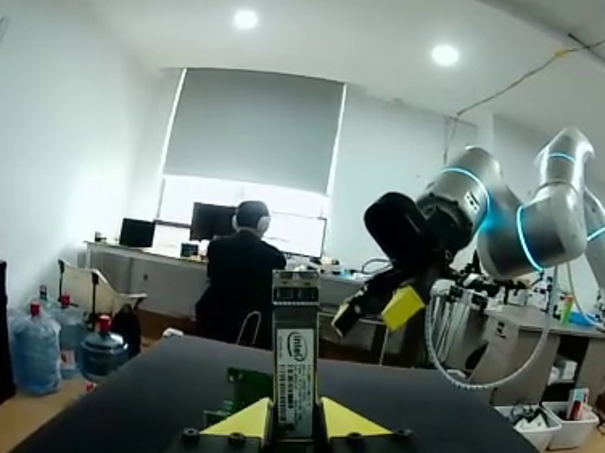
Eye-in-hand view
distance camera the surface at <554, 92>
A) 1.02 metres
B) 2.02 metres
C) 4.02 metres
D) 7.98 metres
B
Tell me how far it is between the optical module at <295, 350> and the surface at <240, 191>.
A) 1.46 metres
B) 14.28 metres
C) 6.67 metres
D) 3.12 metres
D
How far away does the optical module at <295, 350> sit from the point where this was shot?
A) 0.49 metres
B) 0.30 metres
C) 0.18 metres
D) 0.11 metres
D
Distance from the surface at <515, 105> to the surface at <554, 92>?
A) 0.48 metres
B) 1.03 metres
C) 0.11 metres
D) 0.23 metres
A
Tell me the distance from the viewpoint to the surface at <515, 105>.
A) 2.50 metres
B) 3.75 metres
A
